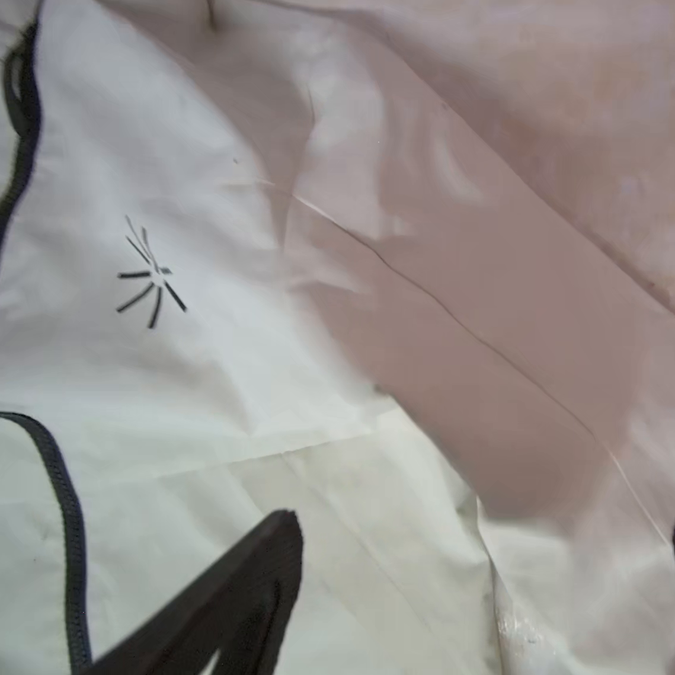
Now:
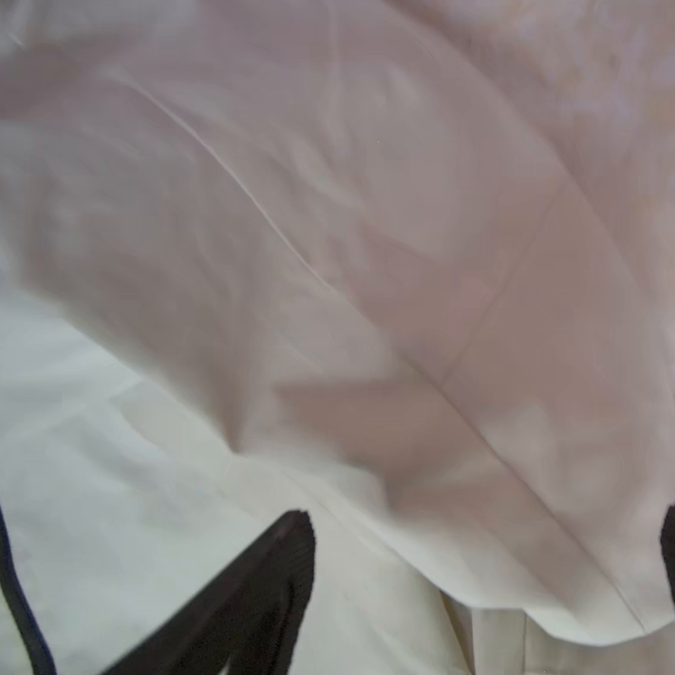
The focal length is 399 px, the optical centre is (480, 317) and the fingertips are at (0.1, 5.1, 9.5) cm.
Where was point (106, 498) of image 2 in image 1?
[199, 557]
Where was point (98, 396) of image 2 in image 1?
[214, 459]
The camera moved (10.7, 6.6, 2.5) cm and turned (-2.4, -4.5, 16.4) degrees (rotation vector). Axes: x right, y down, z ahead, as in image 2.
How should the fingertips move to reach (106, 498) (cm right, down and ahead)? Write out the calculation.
In image 1: (199, 557)
Lens distortion: small
Without the rotation = (199, 557) rotated by (2.4, 4.5, -16.4) degrees = (320, 585)
Disparity in x = 320 - 106 = 214 px
Pixels from centre = 320 - 480 = -160 px
Depth = (focal length · move right - pixels from centre · move ahead) / disparity = (399 · 10.7 - (-160) · 2.5) / 214 = (4269.3 - (-400)) / 214 = 4669.3 / 214 = 21.8 cm
Right of the camera ≈ -20.5 cm
Down from the camera ≈ 9.3 cm
From the fingertips = (right, down, depth) - fingertips = (-20.5, 9.3, 21.8) - (0.1, 5.1, 9.5) = (-20.6, 4.2, 12.3) cm
Would closing now pinch that exact spot? no
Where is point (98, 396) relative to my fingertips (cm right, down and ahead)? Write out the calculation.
In image 1: (214, 459)
Lens distortion: small
Without the rotation = (214, 459) rotated by (2.4, 4.5, -16.4) degrees = (305, 496)
Disparity in x = 305 - 98 = 207 px
Pixels from centre = 305 - 480 = -175 px
Depth = (focal length · move right - pixels from centre · move ahead) / disparity = (399 · 10.7 - (-175) · 2.5) / 207 = (4269.3 - (-437.5)) / 207 = 4706.8 / 207 = 22.7 cm
Right of the camera ≈ -21.9 cm
Down from the camera ≈ 4.2 cm
From the fingertips = (right, down, depth) - fingertips = (-21.9, 4.2, 22.7) - (0.1, 5.1, 9.5) = (-22.0, -0.9, 13.2) cm
Would closing now pinch that exact spot? no
